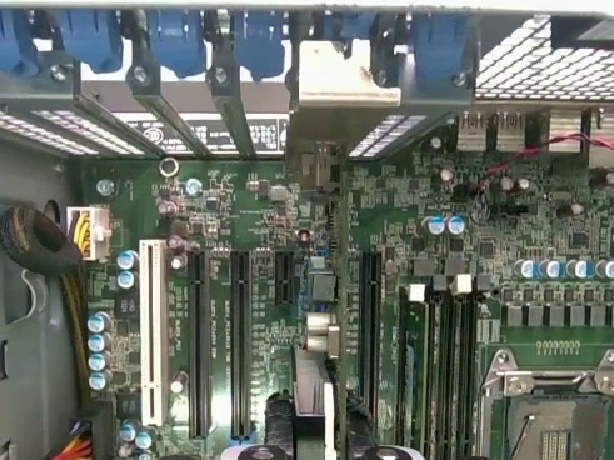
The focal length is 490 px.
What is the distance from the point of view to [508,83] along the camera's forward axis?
0.184 meters

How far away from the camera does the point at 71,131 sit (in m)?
0.168

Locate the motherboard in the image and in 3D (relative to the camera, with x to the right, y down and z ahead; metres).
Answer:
(225, 218), at (-0.039, -0.005, 0.234)

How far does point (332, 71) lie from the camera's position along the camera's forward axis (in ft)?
0.390

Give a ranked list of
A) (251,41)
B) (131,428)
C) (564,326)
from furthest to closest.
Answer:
(564,326), (131,428), (251,41)

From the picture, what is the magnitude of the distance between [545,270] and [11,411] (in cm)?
23.8

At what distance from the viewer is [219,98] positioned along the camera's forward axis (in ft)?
0.424

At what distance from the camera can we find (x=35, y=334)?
19.5 centimetres

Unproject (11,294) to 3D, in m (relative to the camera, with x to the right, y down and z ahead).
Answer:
(-0.111, 0.024, 0.179)

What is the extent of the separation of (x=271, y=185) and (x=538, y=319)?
14.2 cm

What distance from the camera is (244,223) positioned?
9.22 inches

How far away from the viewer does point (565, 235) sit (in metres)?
0.244

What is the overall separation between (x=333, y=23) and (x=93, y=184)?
0.156 meters

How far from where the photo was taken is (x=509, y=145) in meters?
0.226

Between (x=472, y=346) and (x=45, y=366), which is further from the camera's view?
(x=472, y=346)

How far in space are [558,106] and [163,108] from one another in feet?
0.531

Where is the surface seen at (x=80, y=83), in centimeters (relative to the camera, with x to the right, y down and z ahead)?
(-5.8, -3.8, 12.6)

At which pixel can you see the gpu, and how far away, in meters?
(314,406), 0.132 meters

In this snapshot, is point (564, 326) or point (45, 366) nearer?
point (45, 366)
